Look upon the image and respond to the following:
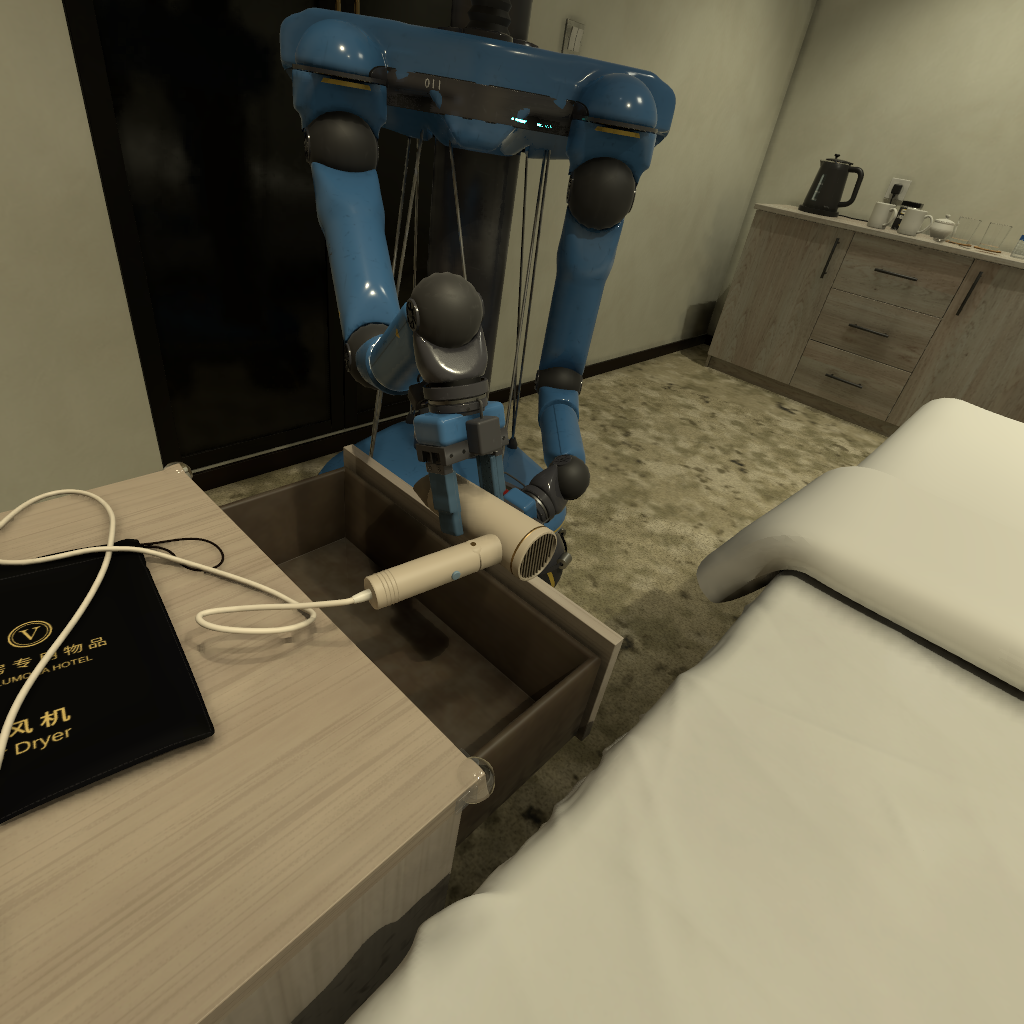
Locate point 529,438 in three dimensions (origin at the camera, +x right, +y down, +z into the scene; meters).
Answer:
(0.065, -0.273, 2.179)

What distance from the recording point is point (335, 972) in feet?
1.540

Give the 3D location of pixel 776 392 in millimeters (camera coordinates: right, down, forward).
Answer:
(1356, -613, 3004)

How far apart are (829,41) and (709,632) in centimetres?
294.3

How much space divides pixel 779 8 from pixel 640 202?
1.057m

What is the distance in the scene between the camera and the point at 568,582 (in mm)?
1528

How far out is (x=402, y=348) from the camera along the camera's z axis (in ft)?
2.132

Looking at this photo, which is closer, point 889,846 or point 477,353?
point 889,846

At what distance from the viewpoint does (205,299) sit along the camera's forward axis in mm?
1402

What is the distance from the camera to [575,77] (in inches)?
35.89

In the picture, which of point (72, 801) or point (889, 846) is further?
point (889, 846)

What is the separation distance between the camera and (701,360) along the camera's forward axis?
10.778 feet

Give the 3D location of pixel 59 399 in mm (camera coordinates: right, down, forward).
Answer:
(-987, -245, 1278)

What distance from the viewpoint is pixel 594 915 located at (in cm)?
40.4

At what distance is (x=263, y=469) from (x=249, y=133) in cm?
84.5

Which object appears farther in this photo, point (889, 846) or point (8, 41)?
point (8, 41)

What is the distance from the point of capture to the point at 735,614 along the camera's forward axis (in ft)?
4.988

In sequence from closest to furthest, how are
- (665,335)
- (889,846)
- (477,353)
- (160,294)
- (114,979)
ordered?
(114,979) → (889,846) → (477,353) → (160,294) → (665,335)

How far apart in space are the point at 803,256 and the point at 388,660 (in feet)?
9.096

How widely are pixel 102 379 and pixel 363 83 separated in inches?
35.36

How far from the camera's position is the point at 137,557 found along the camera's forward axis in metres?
0.631

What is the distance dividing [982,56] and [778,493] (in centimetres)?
205.7

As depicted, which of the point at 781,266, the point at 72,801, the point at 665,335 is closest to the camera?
the point at 72,801
